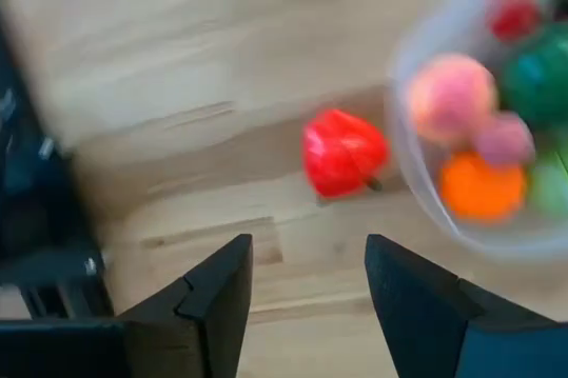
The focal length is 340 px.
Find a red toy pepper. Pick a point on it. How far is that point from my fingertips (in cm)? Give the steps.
Where the fingertips would meet: at (316, 252), depth: about 11.0 cm
Red toy pepper: at (347, 153), depth: about 22.4 cm
Ahead = object depth - fingertip depth = 22.4 - 11.0 = 11.4 cm
Right of the fingertips: about 3.1 cm
Down from the fingertips: about -4.5 cm
Total distance = sqrt(ahead^2 + right^2 + down^2) = sqrt(11.4^2 + 3.1^2 + (-4.5)^2) = 12.6 cm
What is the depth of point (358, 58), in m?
0.25
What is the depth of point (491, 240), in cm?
26.8
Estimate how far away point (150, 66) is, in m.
0.27
